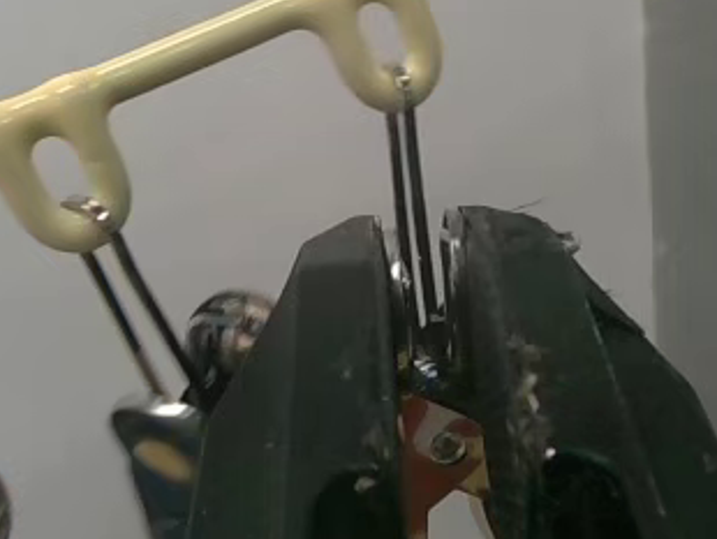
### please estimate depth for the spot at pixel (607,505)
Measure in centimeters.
Roughly 6.7 cm.

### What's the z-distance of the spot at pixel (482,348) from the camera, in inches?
It's 3.2 in away.

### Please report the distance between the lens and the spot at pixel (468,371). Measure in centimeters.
About 9.2 cm from the camera.

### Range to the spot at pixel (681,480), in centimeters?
Around 6.7 cm.

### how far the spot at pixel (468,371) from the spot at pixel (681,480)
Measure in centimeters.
Somewhere around 2.9 cm.

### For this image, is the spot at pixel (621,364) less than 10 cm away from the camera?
yep

